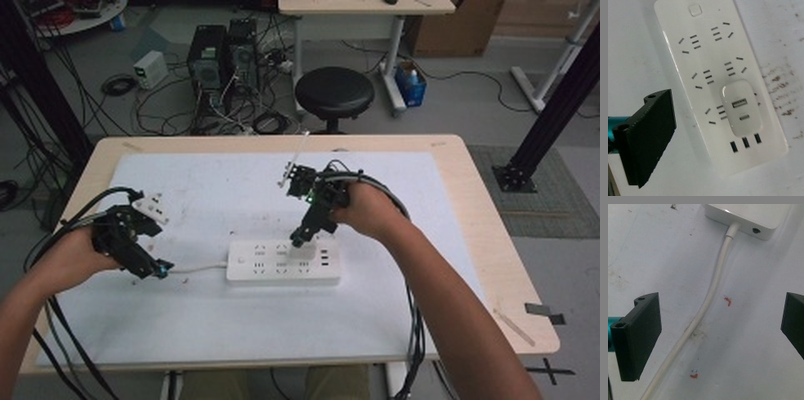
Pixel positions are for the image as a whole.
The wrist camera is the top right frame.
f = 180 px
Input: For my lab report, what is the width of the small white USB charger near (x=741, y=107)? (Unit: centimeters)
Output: about 3.6 cm
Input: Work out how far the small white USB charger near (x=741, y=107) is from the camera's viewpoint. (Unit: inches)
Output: about 7.7 in
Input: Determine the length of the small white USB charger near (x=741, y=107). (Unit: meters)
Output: about 0.061 m
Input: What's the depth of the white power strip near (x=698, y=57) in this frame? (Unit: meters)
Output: about 0.198 m
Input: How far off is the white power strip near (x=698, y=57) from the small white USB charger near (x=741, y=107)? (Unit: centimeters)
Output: about 7.3 cm
